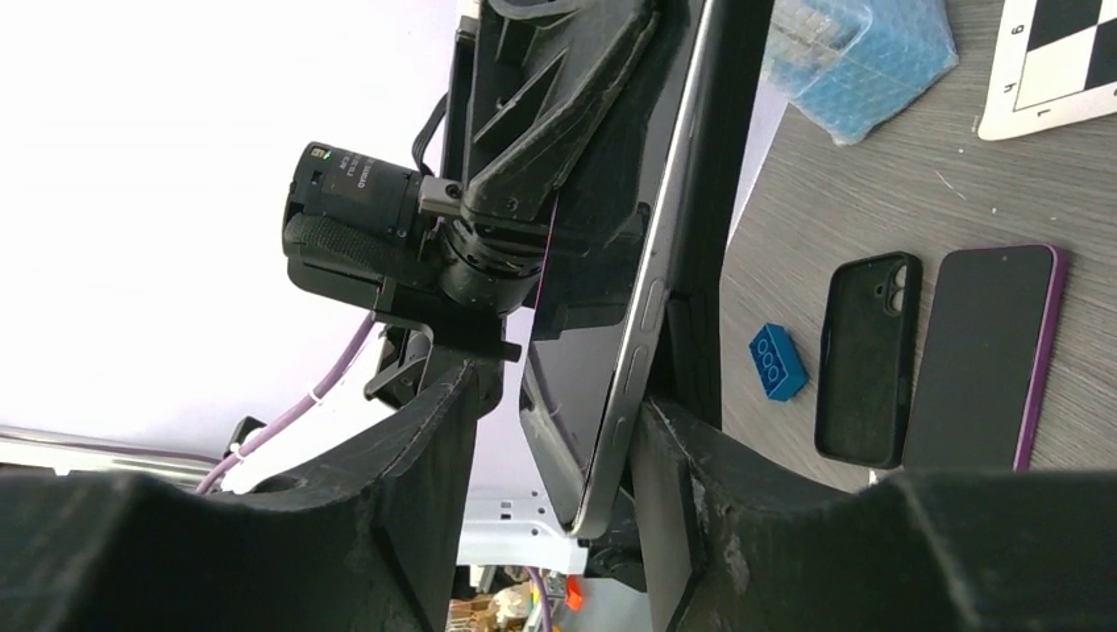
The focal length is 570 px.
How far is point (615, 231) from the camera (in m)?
0.129
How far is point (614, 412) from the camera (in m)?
0.120
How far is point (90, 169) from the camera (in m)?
0.596
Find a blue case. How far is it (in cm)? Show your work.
Pixel: (777, 361)
Edges: (761, 327), (791, 396)
Size in pixels = √((791 − 761)² + (396 − 327)²) = 75 px
Real size ≈ 6.8 cm
Depth = focal length × real size ÷ size in pixels = 570 × 6.8 ÷ 75 = 51.7 cm
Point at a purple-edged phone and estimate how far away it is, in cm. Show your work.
Pixel: (999, 289)
Edges: (925, 347), (1047, 370)
Size in pixels = √((1047 − 925)² + (370 − 347)²) = 124 px
Real size ≈ 6.7 cm
Depth = focal length × real size ÷ size in pixels = 570 × 6.7 ÷ 124 = 30.8 cm
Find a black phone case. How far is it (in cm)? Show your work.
Pixel: (867, 365)
Edges: (858, 463), (876, 257)
Size in pixels = √((876 − 858)² + (463 − 257)²) = 207 px
Real size ≈ 15.1 cm
Depth = focal length × real size ÷ size in pixels = 570 × 15.1 ÷ 207 = 41.6 cm
